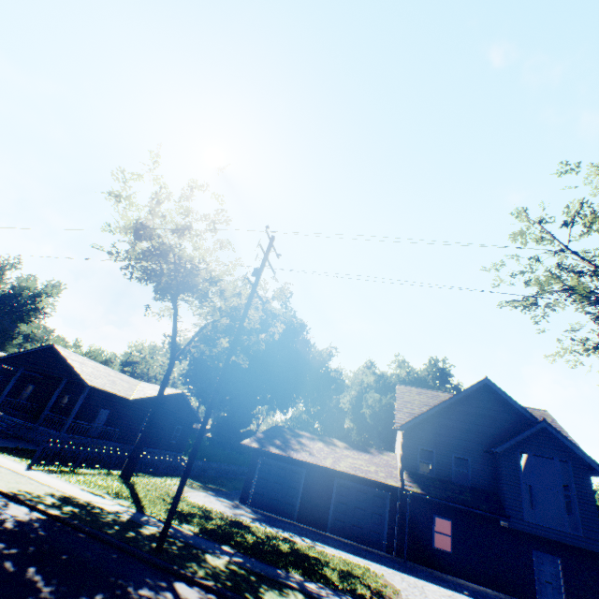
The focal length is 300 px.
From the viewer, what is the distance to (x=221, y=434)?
47750 millimetres

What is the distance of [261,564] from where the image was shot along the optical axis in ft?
32.5

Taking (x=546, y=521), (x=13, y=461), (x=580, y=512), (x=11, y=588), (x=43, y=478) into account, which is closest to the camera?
(x=11, y=588)

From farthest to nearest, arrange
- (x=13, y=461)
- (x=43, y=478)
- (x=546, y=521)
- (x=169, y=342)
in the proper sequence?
(x=169, y=342) → (x=546, y=521) → (x=13, y=461) → (x=43, y=478)

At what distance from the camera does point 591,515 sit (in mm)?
15445

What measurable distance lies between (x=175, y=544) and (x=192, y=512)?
208 inches

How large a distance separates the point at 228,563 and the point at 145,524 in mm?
3600

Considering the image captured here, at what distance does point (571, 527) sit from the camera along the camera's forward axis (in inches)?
706

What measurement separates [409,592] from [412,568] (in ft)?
16.2

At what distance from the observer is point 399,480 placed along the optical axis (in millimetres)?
18562

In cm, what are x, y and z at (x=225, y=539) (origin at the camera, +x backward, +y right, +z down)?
(-1131, -281, 907)

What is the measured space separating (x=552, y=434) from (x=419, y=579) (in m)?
11.2

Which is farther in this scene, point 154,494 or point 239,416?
point 239,416

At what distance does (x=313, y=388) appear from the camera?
52625 millimetres

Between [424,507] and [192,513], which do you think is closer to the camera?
[192,513]

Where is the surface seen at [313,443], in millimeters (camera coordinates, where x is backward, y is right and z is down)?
(-23469, 1063, 11258)

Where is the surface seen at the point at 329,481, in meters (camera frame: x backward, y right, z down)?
(-19.75, 2.01, 12.00)

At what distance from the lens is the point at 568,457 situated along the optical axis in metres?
16.8

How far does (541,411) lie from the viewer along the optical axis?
2317 cm

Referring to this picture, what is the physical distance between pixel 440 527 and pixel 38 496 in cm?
2809

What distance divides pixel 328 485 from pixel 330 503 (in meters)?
0.97

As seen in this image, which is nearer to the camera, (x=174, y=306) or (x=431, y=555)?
(x=431, y=555)

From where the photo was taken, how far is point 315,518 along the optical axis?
743 inches
